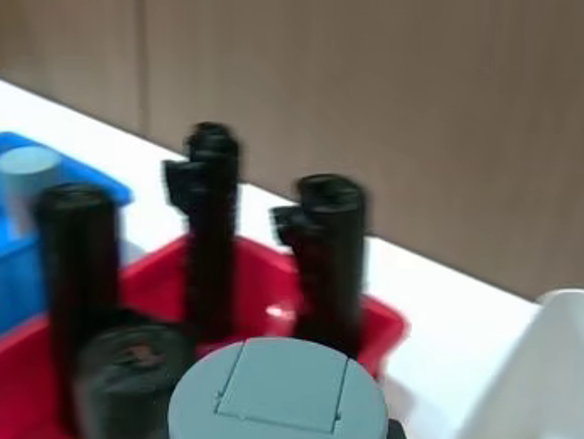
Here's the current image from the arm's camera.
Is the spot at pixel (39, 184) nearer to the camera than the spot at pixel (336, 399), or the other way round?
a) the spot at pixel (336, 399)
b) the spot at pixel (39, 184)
a
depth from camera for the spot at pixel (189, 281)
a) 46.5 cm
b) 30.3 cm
a
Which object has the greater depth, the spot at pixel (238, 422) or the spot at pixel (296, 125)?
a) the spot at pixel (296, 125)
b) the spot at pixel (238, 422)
a
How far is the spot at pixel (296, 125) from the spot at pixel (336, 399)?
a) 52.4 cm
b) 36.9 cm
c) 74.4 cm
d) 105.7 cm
a
